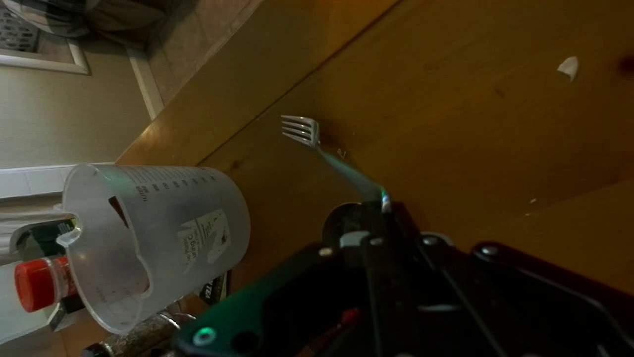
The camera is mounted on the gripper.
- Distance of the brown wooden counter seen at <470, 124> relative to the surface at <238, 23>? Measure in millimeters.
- About 1505 millimeters, straight-line.
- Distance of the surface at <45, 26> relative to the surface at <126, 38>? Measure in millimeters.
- About 342 millimeters, straight-line.
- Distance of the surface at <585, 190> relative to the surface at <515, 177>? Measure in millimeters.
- About 34 millimeters, straight-line.
